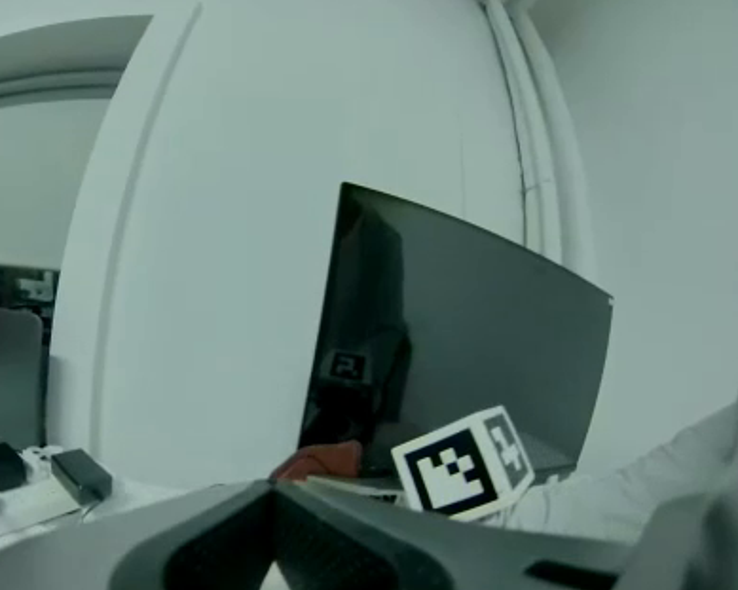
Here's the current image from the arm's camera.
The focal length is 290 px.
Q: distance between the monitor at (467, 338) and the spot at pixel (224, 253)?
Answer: 428 millimeters
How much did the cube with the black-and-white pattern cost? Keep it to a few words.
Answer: Can't tell from a photo.
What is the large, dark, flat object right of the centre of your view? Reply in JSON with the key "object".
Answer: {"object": "monitor"}
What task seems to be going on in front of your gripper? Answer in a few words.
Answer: Unclear; perhaps reaching toward a desk.
